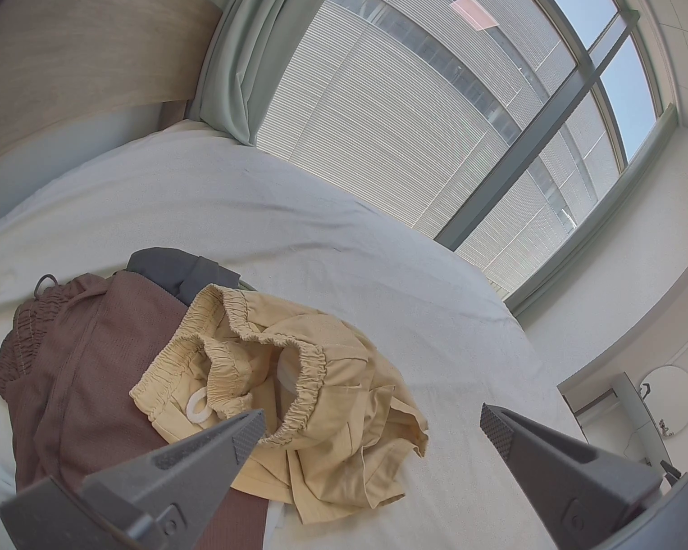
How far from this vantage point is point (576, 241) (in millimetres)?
1363

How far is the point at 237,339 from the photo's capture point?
9.41 inches

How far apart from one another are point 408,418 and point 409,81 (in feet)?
4.386

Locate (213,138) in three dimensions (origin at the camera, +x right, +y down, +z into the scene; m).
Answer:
(-0.488, -0.507, 0.750)

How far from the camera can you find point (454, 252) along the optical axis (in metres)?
1.512

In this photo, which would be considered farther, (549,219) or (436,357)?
(549,219)

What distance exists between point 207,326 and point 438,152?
1.376 metres

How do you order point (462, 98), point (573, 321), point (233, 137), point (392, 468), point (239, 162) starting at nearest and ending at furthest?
1. point (392, 468)
2. point (239, 162)
3. point (233, 137)
4. point (462, 98)
5. point (573, 321)

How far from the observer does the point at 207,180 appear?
0.536 meters

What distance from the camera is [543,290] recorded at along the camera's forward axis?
1.584 m

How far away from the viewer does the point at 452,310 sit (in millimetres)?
737

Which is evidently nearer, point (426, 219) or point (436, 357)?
point (436, 357)

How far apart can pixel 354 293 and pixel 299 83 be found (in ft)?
3.395

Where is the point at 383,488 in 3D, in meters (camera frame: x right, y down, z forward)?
(0.039, 0.238, 0.197)

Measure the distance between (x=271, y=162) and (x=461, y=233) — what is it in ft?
3.854

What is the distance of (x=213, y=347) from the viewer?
19.7 centimetres

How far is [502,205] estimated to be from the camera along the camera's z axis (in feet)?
4.287

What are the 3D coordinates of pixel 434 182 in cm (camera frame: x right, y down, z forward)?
(52.8, -56.5, 129.8)

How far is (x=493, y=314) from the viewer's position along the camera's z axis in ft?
3.189

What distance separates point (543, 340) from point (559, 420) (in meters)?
1.308

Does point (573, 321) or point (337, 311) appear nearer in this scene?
point (337, 311)

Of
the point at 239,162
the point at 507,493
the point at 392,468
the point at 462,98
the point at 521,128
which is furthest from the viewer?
the point at 521,128

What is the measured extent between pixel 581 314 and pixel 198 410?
2350 millimetres
